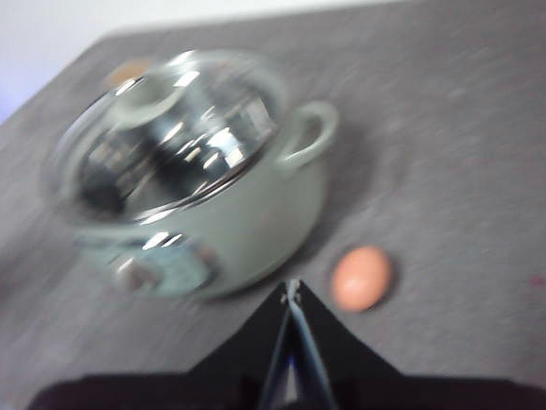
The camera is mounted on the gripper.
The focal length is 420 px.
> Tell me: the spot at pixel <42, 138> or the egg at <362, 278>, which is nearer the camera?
the egg at <362, 278>
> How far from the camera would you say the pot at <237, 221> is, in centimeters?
33.4 centimeters
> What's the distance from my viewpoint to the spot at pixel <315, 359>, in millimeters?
85 millimeters
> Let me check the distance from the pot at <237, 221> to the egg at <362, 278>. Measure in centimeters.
11.2 centimeters
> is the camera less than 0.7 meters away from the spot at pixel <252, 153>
yes
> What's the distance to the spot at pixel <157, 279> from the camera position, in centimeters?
35.0 centimeters
